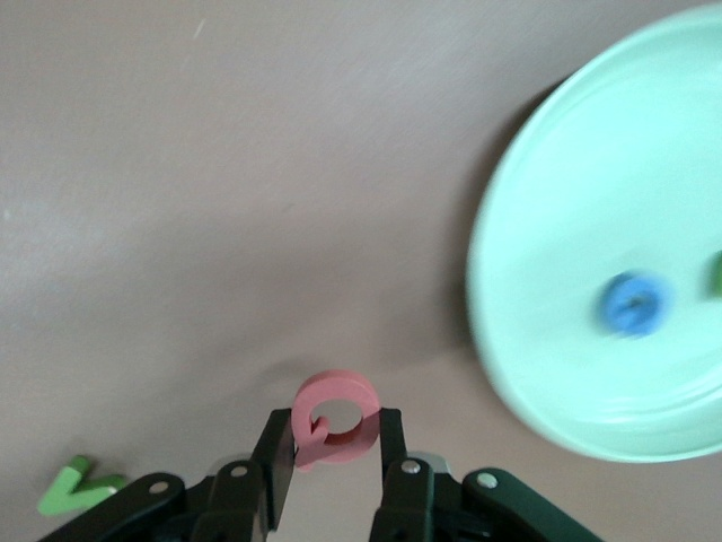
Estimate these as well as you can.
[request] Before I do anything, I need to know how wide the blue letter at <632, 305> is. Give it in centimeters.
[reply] 3.3 cm
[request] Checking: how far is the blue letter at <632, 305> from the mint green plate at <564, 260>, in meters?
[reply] 0.041 m
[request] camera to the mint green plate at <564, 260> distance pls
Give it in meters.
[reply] 0.208 m
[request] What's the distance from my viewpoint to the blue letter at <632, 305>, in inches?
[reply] 8.3 in
